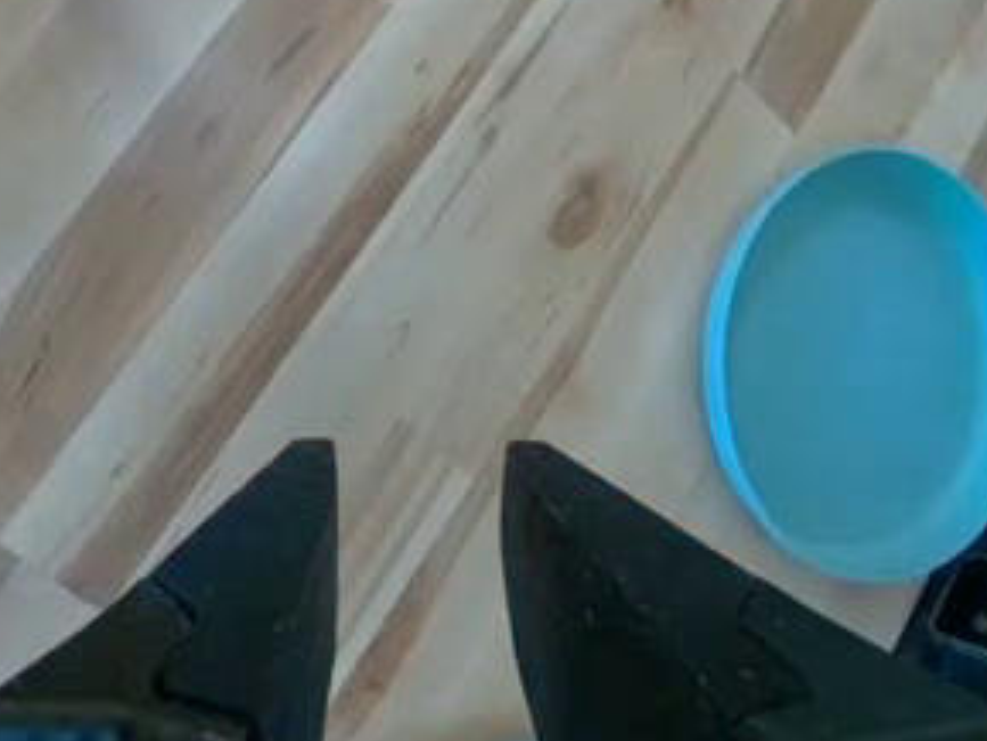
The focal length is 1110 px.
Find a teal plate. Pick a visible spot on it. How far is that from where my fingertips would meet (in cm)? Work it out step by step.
Where the fingertips would meet: pixel (437, 494), depth ≈ 11.0 cm
Teal plate: pixel (869, 363), depth ≈ 49.6 cm
Forward = object depth − fingertip depth = 49.6 − 11.0 = 38.6 cm
Right of the fingertips ≈ 23.1 cm
Down from the fingertips ≈ 0.9 cm
Total distance = √(forward² + right² + down²) = √(38.6² + 23.1² + 0.9²) = 45.0 cm
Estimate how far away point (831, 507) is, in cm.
48.4
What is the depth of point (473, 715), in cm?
41.9
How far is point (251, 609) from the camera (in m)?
0.07
